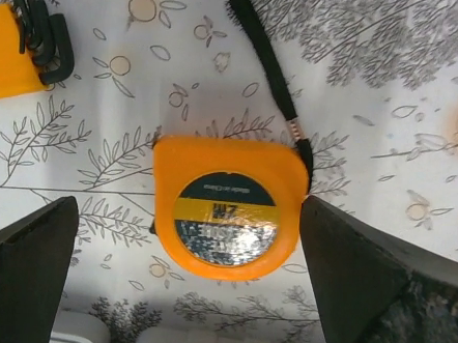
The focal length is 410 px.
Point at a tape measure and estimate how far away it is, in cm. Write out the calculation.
Position in the image: (230, 195)
Edges: (221, 279), (233, 140)
Span in pixels = sqrt((233 - 221)**2 + (279 - 140)**2) = 140 px
Physical span ~ 5.7 cm
Depth = focal length * physical span / span in pixels = 410 * 5.7 / 140 = 16.7 cm
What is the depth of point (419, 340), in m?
0.072
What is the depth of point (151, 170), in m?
0.178
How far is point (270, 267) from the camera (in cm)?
16.4
